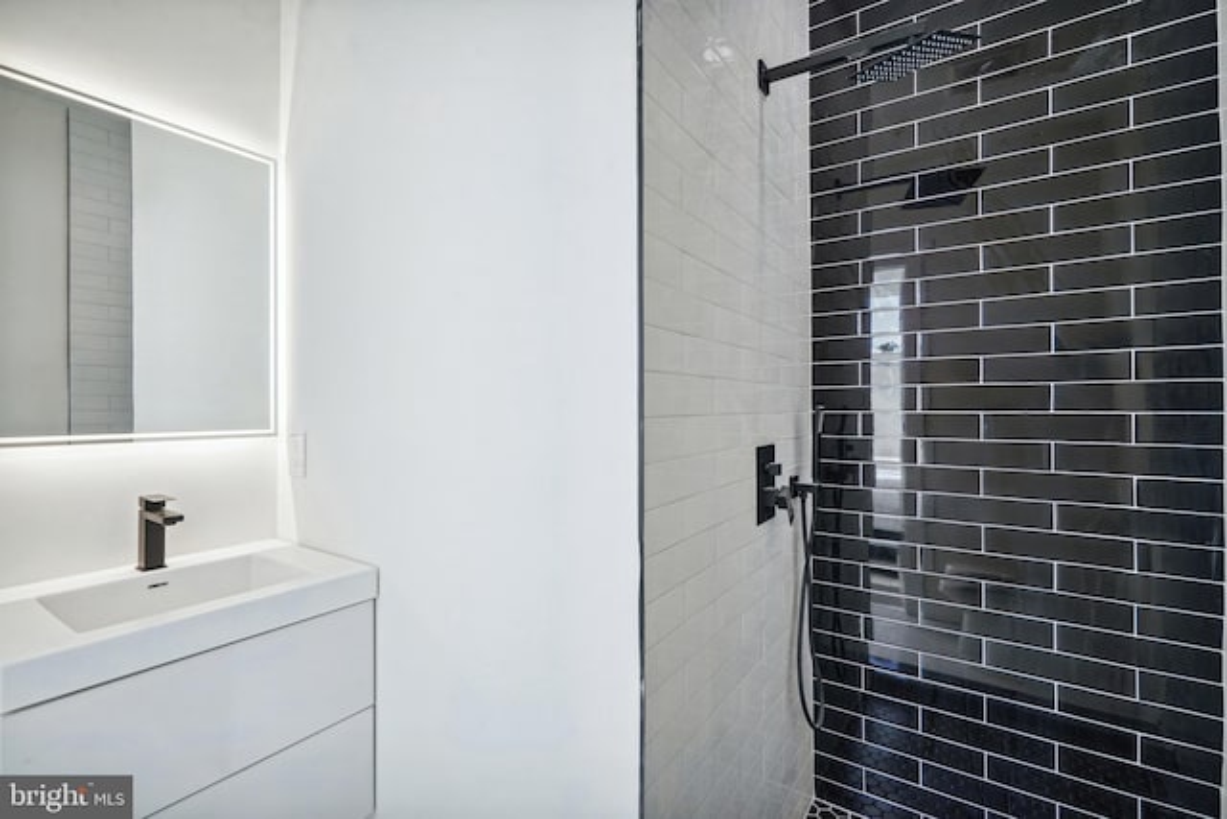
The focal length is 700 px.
The white sink basin at (165, 591) has a depth from the camera of 142 cm.
The camera is separated from the shower valve control by 146 cm.
Going straight from the shower hose at (804, 599) to the white sink basin at (165, 591) covers 138 cm.
In the depth comparison of the surface at (231, 699) and the surface at (871, 699), the closer one is the surface at (231, 699).
